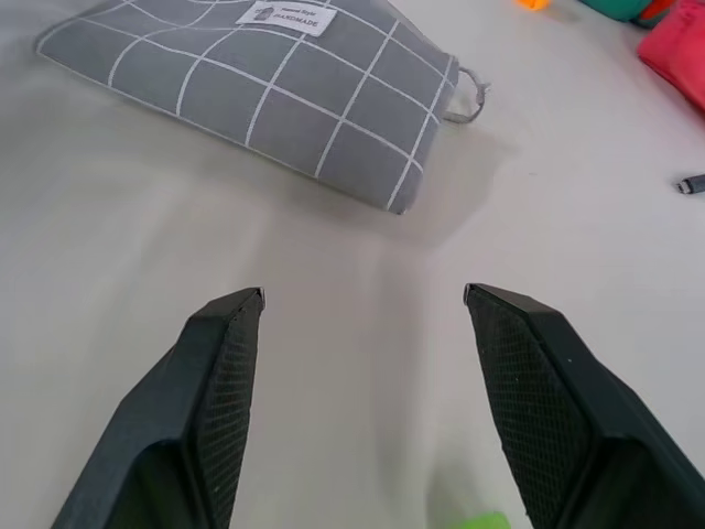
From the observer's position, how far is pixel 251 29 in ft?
0.696

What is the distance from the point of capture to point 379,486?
14.0cm

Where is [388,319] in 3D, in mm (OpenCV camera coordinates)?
(17, 22, 178)

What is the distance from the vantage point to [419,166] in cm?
20.7

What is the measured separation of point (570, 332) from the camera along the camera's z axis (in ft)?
0.230

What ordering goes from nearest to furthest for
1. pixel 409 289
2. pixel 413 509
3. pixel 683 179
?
pixel 413 509, pixel 409 289, pixel 683 179

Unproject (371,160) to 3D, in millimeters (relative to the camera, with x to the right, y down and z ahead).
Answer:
(12, -48, 200)

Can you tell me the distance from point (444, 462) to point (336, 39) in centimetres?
19.4

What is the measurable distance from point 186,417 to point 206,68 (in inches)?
7.10

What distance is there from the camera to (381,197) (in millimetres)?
203

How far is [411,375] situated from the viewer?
6.43 inches

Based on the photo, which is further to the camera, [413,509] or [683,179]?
[683,179]

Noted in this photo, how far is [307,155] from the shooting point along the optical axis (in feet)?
0.647

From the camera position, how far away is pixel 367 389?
0.517 ft

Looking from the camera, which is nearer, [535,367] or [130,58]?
[535,367]

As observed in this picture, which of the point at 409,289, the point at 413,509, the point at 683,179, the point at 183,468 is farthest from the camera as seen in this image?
the point at 683,179

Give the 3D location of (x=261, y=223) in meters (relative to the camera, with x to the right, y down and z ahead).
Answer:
(-0.038, -0.019, 0.196)

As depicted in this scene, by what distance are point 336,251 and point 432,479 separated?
9.9cm

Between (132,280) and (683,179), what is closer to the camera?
(132,280)

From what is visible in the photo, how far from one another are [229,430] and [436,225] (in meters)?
0.169

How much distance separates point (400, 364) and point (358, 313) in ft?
0.088

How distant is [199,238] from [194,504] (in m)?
0.139

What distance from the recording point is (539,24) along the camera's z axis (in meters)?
0.439
